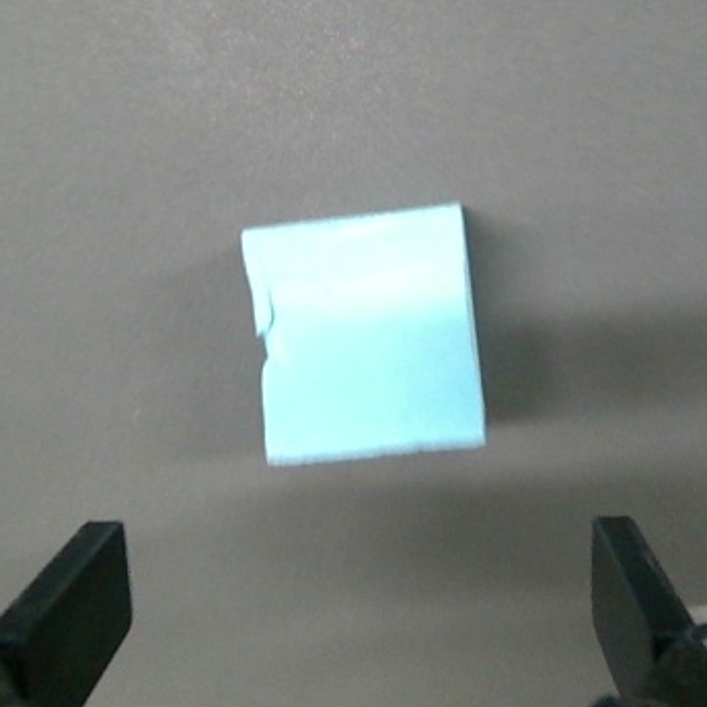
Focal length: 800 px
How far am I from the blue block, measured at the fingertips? 7.2 centimetres
